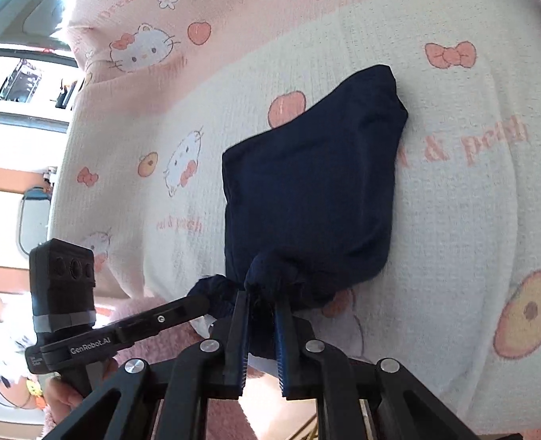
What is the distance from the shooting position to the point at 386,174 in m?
0.167

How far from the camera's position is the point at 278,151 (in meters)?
0.230

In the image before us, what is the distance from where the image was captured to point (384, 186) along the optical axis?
0.166 metres

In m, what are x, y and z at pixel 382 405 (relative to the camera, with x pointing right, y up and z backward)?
(0.033, -0.052, -0.049)

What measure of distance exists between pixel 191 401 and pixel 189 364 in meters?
0.015

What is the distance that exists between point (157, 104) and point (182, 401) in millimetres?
653

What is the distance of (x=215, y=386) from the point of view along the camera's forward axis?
63mm

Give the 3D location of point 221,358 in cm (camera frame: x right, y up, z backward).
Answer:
(-1.7, -4.7, -7.4)

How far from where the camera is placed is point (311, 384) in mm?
62

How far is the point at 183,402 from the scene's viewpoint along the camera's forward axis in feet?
0.165

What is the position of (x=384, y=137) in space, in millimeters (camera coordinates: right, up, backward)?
(89, 66, -170)

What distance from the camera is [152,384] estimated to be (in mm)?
58

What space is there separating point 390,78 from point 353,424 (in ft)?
0.734

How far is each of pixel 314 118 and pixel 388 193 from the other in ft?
0.315

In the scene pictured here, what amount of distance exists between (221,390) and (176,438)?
2.6cm

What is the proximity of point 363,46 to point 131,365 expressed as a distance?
30.8cm

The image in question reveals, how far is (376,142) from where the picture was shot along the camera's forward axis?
0.560 feet

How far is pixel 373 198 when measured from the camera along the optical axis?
0.166 metres
